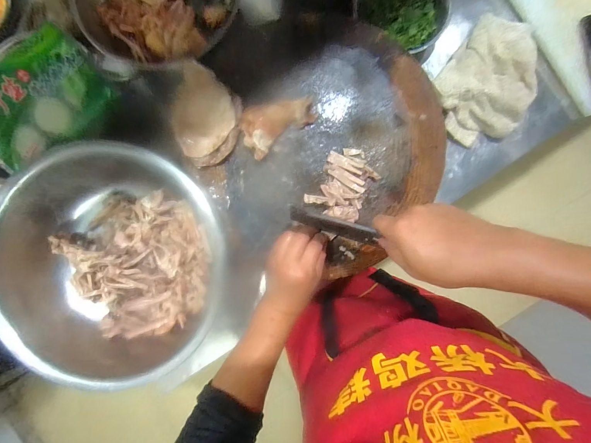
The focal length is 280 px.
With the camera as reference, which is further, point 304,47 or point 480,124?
point 480,124

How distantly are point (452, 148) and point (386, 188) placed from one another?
188 mm

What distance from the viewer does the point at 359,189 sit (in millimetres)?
438

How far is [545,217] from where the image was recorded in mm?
1429

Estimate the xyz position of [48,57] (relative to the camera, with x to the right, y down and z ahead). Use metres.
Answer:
(-0.369, -0.246, 0.415)

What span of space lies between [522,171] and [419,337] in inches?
59.06

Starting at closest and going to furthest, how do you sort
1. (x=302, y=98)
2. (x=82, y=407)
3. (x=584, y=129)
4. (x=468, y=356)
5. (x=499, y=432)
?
1. (x=499, y=432)
2. (x=468, y=356)
3. (x=302, y=98)
4. (x=584, y=129)
5. (x=82, y=407)

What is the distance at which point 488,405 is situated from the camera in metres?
0.22

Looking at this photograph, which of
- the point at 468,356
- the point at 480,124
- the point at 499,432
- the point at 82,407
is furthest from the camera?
the point at 82,407

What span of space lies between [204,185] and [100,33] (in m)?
0.33

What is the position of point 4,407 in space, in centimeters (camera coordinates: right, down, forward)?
(-134.7, 86.1, 128.8)

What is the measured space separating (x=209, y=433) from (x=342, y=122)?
17.67 inches

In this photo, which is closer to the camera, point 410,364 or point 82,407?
point 410,364

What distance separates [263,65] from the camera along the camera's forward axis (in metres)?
0.45

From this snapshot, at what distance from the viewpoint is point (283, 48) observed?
45.0cm

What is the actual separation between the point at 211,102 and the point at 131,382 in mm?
437

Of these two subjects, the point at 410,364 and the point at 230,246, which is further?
the point at 230,246

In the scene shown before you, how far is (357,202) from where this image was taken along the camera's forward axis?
0.43m

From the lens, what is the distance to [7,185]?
44.1cm

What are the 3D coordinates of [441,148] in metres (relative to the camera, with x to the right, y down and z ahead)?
(0.233, -0.116, 0.442)

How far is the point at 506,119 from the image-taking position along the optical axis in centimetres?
48.9

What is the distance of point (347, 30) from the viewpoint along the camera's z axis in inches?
17.00

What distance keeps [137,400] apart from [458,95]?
189.2cm
